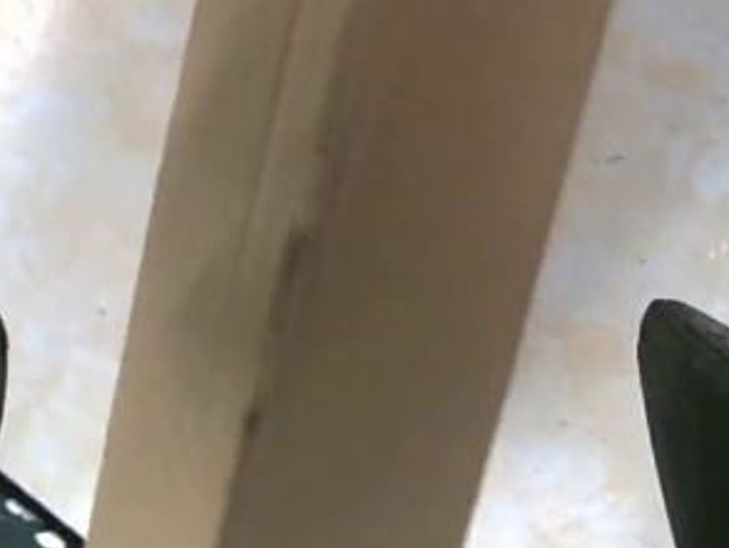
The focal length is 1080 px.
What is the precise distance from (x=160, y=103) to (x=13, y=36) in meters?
0.058

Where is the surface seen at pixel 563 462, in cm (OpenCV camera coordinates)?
(6.6, 6.2, 36.9)

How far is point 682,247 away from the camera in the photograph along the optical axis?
343 mm

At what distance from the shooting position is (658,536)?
37.0 centimetres

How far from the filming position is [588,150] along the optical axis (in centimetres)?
34.0

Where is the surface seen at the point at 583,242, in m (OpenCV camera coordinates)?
(0.070, -0.011, 0.348)

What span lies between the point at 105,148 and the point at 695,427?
0.281m

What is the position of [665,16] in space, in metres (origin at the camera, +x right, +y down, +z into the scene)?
(0.092, -0.079, 0.326)

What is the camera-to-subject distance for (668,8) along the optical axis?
325 mm

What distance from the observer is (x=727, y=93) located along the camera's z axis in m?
0.328

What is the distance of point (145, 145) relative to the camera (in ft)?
1.202

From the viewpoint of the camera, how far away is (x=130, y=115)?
36.5 centimetres

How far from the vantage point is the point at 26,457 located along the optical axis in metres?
0.407

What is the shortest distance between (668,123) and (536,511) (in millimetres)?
139

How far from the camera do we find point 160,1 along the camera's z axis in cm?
35.2
